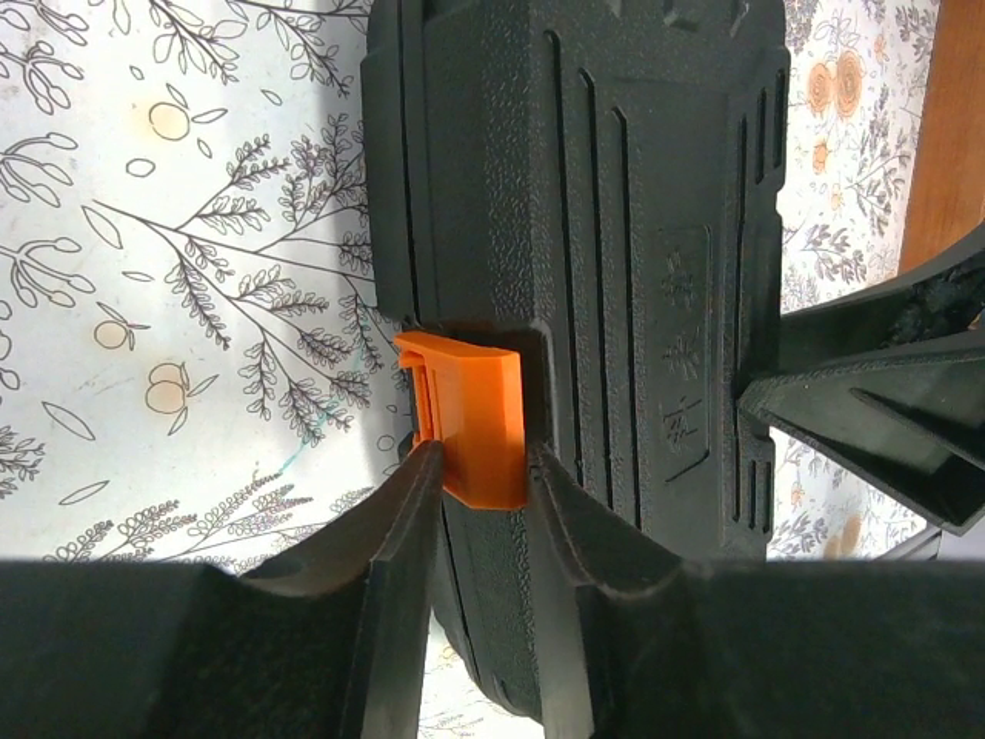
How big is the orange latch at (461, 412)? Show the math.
Actual span ≈ 3.8 cm
Opposite edges: (457, 343), (467, 504)
Apparent span = √((467 - 457)² + (504 - 343)²) = 161 px
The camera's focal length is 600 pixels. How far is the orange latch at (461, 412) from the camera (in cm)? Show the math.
Distance = focal length × actual span / apparent span = 600 × 3.8 / 161 = 14.2 cm
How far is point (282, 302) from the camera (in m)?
0.171
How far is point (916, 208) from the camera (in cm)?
46.9
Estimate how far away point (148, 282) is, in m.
0.149
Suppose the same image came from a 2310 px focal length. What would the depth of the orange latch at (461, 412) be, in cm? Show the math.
Distance = focal length × actual span / apparent span = 2310 × 3.8 / 161 = 54.5 cm
